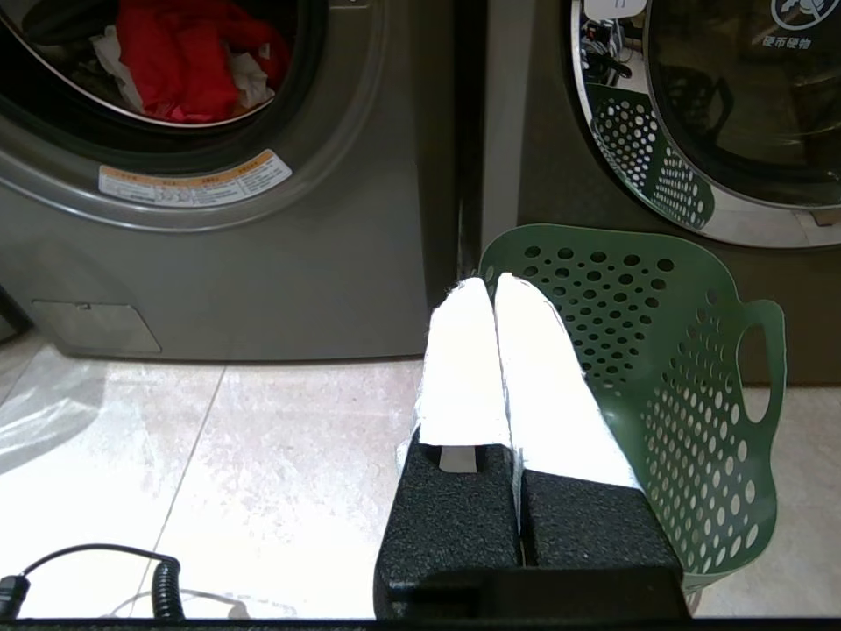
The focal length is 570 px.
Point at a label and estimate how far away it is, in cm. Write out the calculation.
Pixel: (215, 189)
Edge pixels: (100, 191), (292, 172)
Span in pixels = sqrt((292 - 100)^2 + (191 - 172)^2) = 193 px
Physical span ≈ 24.8 cm
Depth = focal length * physical span / span in pixels = 570 * 24.8 / 193 = 73.2 cm
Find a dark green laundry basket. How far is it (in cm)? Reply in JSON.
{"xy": [639, 287], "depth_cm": 70.6}
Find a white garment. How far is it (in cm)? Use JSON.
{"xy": [106, 45], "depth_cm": 80.0}
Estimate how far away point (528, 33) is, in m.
0.52
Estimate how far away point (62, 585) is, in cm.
71.3
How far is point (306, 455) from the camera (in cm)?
82.5
